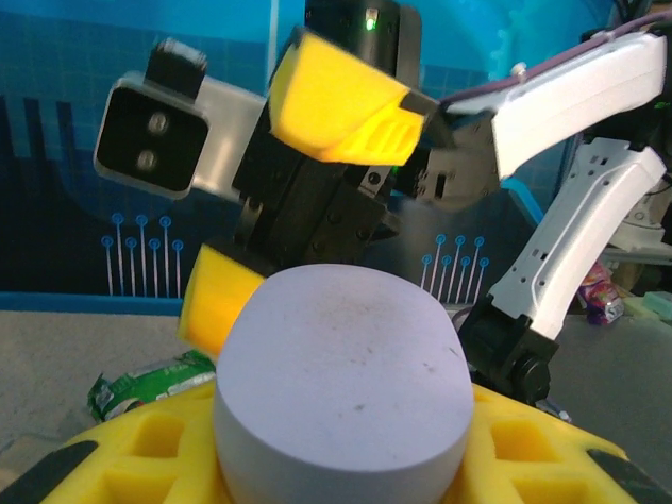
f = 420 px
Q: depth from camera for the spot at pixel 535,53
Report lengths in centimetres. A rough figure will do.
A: I'd estimate 65 cm.
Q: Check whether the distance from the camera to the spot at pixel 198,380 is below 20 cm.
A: no
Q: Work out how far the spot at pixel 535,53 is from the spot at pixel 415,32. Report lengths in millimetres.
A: That's roughly 511 mm.
